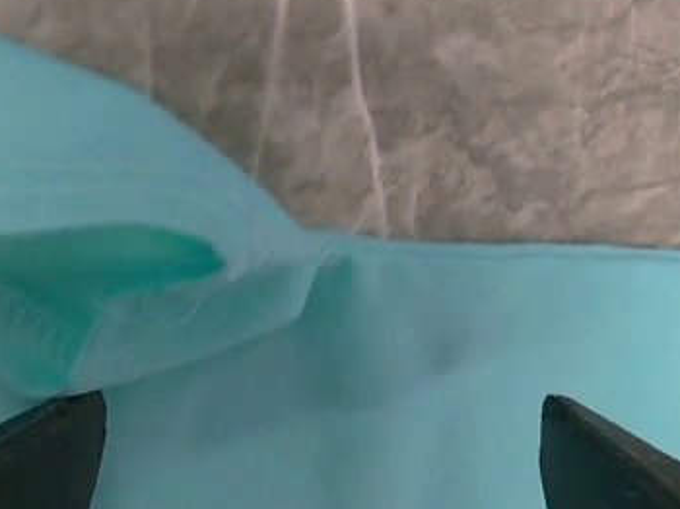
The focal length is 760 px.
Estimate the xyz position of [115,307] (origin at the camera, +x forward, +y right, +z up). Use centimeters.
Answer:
(15.5, -4.6, -1.1)

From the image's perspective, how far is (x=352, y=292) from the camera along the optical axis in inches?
7.35

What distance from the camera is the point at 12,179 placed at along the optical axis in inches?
5.52

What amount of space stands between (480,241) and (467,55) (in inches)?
1.86

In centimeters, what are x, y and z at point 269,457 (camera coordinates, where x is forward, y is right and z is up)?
(18.3, -1.7, -5.0)

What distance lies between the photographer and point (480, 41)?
0.193 meters

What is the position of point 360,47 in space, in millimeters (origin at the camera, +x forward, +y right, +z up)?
(180, 5, 47)

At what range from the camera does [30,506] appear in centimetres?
11.4

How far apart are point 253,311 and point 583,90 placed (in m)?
0.110

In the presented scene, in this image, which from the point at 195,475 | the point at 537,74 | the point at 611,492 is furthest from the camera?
the point at 537,74

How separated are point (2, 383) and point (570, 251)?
150mm

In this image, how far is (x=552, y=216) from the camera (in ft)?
0.692

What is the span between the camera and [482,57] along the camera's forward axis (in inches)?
7.64

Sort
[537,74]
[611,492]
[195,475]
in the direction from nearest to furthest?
[611,492], [195,475], [537,74]

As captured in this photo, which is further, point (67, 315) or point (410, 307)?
point (410, 307)

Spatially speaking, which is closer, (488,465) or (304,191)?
(304,191)

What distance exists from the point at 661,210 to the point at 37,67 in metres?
0.176

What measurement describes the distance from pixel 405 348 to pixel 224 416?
50 millimetres

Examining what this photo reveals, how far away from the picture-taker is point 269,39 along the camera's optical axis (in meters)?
0.170

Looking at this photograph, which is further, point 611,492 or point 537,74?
point 537,74

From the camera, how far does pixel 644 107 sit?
8.65 inches

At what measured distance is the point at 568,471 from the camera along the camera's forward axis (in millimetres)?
126

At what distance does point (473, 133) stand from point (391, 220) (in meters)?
0.032
